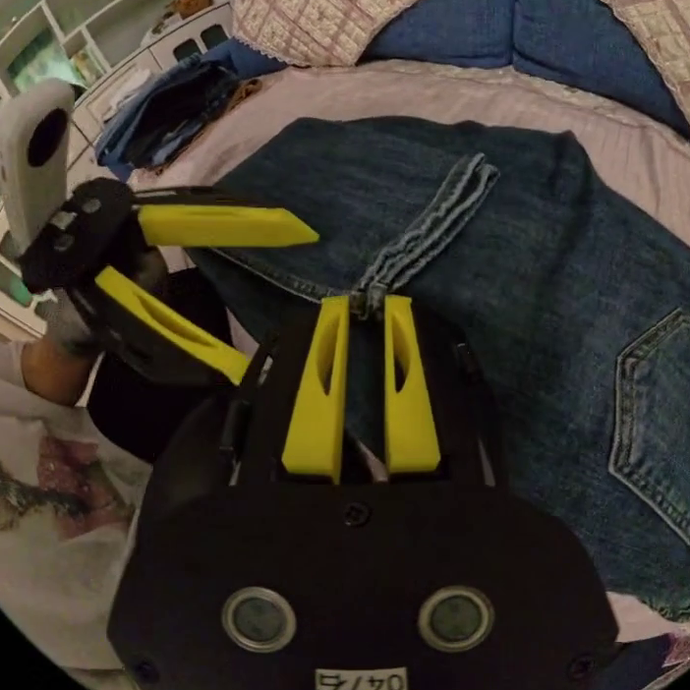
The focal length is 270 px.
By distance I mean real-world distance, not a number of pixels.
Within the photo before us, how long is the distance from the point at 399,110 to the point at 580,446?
2.004 feet

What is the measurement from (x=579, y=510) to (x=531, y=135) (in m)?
0.44

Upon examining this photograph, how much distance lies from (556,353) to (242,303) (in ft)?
1.19

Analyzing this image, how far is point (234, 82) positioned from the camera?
72.1 centimetres

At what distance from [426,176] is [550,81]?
53.9 centimetres

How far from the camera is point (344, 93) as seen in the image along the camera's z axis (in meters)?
0.51

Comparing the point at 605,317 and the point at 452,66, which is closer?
the point at 605,317

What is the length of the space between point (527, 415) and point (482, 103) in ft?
1.80

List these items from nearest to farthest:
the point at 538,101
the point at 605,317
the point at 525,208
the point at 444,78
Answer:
the point at 605,317 < the point at 525,208 < the point at 538,101 < the point at 444,78

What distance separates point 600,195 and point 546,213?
3.31 inches

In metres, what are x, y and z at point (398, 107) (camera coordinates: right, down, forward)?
(0.097, -0.475, 0.415)

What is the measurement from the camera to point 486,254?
0.820 feet

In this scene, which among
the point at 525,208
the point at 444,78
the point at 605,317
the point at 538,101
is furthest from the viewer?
the point at 444,78

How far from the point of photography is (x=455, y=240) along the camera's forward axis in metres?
0.27

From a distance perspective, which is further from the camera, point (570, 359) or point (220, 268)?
point (220, 268)

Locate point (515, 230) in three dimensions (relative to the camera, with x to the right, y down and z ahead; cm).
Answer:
(18.5, -12.0, 24.4)

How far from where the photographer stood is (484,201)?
266mm

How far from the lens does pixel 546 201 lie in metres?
0.23

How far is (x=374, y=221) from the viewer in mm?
304

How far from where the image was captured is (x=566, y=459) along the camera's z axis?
0.570 ft

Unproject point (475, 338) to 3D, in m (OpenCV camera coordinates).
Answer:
(0.117, -0.003, 0.232)

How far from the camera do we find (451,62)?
438mm

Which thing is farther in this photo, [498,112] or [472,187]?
[498,112]
